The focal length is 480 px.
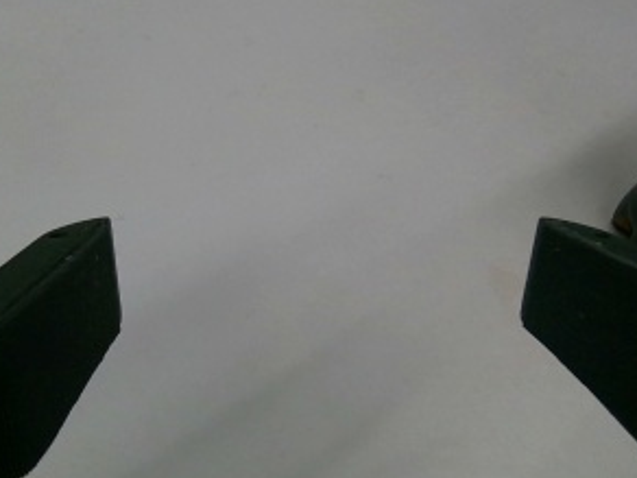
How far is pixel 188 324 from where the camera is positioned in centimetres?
20.2

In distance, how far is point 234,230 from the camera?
0.230 meters

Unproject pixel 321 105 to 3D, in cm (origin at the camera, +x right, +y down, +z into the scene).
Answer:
(0.1, -8.0, 28.5)

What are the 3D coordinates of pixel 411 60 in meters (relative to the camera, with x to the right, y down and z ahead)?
(0.062, -0.121, 0.322)

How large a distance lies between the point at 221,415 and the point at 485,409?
0.112 m

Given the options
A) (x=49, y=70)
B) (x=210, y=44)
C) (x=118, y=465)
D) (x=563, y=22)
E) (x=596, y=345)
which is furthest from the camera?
(x=563, y=22)

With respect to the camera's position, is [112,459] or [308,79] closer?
[112,459]

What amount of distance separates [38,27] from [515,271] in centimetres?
31.3

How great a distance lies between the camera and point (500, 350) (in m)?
0.222

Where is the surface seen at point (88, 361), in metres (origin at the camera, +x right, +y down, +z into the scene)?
(-0.041, 0.022, 0.081)

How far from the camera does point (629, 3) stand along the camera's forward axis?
40.8cm

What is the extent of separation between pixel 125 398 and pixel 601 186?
28.2cm

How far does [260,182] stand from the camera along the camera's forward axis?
0.248m

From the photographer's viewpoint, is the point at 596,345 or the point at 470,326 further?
the point at 470,326

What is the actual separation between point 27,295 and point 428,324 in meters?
0.184

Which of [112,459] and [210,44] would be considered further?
[210,44]

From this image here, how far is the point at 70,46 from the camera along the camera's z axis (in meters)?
0.277

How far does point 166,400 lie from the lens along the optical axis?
0.606 feet

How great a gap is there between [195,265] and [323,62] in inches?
6.54

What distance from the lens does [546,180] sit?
28.4cm

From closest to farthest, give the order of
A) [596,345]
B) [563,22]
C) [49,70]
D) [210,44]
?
[596,345] < [49,70] < [210,44] < [563,22]

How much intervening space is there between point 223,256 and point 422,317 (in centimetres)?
9.7

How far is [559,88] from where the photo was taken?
1.089 ft
